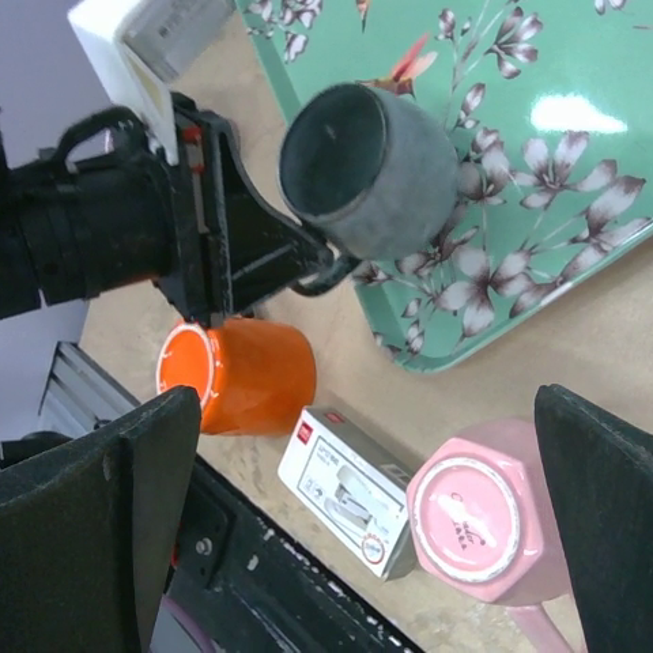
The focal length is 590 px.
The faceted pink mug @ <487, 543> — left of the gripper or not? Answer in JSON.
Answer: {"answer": false}
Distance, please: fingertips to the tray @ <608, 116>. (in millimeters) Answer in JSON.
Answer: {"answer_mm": 251}
